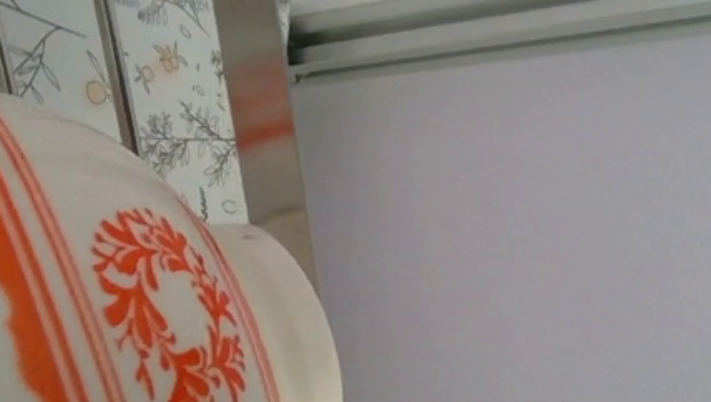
Can you tell me which is farther away, the spot at pixel column 558, row 58 or the spot at pixel column 67, row 90? -> The spot at pixel column 558, row 58.
Can you tell me which is farther away, the spot at pixel column 213, row 193 or the spot at pixel column 103, row 273? -> The spot at pixel column 213, row 193.
Is it more than 500 mm from the camera to the spot at pixel column 465, row 83? -> No.
What's the camera's distance to the spot at pixel column 321, row 25? -> 394 mm.
